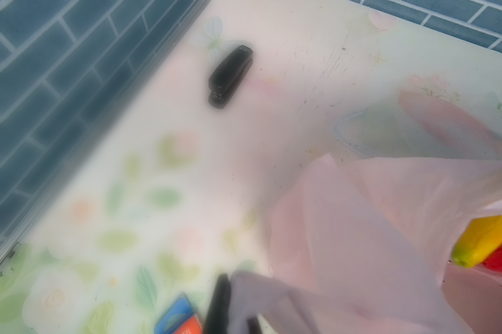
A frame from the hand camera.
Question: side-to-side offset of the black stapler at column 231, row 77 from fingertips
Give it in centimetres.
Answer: 0.9 centimeters to the right

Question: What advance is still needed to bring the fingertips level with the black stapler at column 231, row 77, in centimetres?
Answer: approximately 30.5 centimeters

